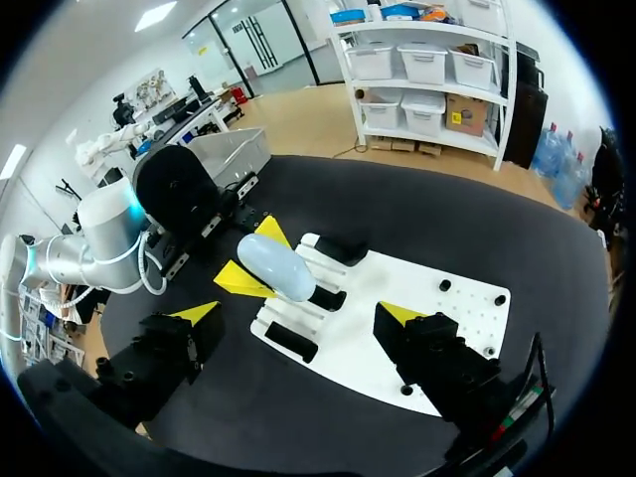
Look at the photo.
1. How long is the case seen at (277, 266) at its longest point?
5.6 centimeters
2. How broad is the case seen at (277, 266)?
2.5 centimeters
